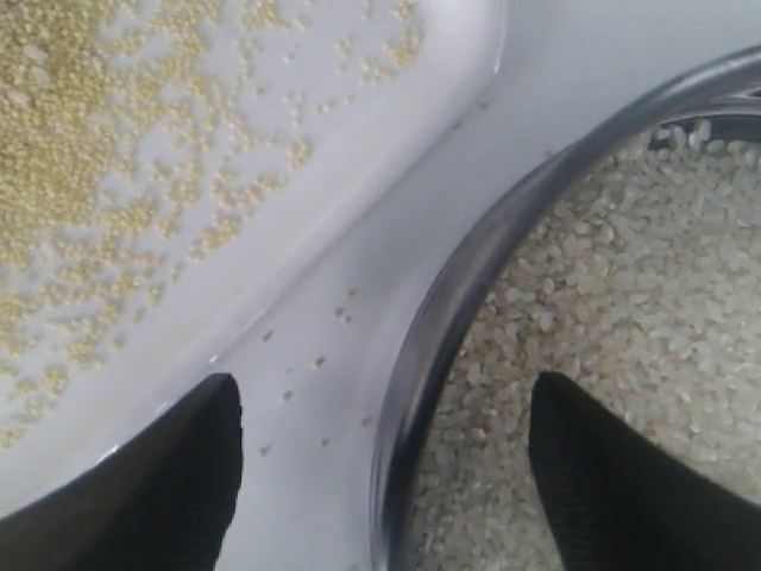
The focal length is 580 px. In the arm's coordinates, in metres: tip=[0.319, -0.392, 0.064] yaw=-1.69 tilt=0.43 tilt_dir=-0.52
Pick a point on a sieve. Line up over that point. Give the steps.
Sieve: pixel (719, 92)
Going straight down, the gripper lands at: (367, 391)
Gap right in the image ≈ 0.089 m
Gap up in the image ≈ 0.075 m
Image right, in the arm's axes = (cos(yaw), sin(yaw)) = (cos(-1.69), sin(-1.69)) = (-0.119, -0.993)
Image up, in the arm's axes = (-sin(yaw), cos(yaw)) = (0.993, -0.119)
Move = gap right * image right + gap up * image up = 0.089 * (-0.119, -0.993) + 0.075 * (0.993, -0.119) = (0.064, -0.097) m
Goal = tip + move = (0.319, -0.392) + (0.064, -0.097) = (0.383, -0.489) m
Distance to move = sqrt(0.064^2 + (-0.097)^2) = 0.116 m
Lined up before moving (within 0.02 m)? 0.116 >= 0.02, so no
